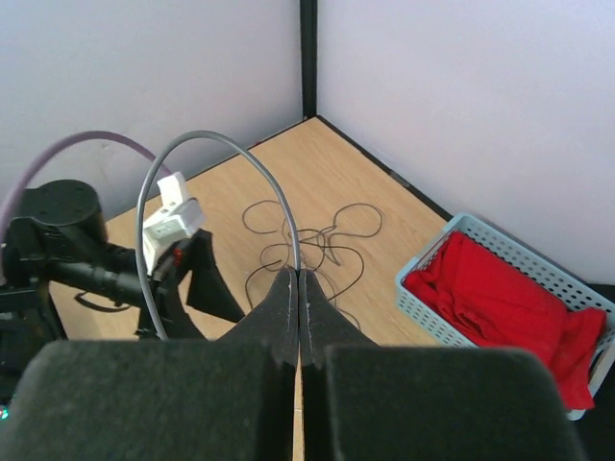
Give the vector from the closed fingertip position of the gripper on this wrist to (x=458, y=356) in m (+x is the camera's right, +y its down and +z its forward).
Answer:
(0.019, -0.007, -0.116)

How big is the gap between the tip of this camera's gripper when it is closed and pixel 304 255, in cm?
58.5

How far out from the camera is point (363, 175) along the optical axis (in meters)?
0.858

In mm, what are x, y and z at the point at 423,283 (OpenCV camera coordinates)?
(190, 85, 630)

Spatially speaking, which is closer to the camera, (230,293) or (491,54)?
(230,293)

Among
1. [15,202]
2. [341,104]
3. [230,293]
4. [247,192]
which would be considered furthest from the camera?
[341,104]

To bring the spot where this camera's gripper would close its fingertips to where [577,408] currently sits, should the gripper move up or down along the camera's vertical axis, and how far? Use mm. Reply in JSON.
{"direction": "down", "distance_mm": 207}

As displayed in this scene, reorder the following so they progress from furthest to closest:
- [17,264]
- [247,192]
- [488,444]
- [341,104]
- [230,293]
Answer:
[341,104] > [247,192] > [230,293] > [17,264] > [488,444]

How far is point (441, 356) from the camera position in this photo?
0.033m

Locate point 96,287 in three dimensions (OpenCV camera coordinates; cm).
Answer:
(-21.6, 5.6, 38.0)

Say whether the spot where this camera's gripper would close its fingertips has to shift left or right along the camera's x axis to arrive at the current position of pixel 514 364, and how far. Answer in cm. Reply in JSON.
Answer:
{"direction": "right", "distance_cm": 2.4}

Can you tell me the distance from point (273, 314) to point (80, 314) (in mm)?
710

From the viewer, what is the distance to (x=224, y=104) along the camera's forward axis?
847mm

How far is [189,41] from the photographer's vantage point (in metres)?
0.706

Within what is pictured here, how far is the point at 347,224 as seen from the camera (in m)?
0.775

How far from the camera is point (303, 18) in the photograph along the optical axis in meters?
0.812

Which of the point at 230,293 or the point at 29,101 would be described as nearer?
the point at 230,293

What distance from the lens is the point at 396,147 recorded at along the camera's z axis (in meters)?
0.836

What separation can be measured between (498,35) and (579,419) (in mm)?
549

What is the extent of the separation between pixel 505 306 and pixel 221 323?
1.551 ft

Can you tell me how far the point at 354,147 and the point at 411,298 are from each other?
45.0 cm

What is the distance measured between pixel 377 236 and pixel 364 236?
0.082 ft

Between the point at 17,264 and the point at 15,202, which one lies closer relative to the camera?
the point at 15,202

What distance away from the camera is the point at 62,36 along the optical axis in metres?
0.584

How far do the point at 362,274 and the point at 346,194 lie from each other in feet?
0.660

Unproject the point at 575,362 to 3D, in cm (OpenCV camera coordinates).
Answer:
(39.0, 19.0, 54.8)

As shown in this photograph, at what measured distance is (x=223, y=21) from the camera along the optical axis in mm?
721
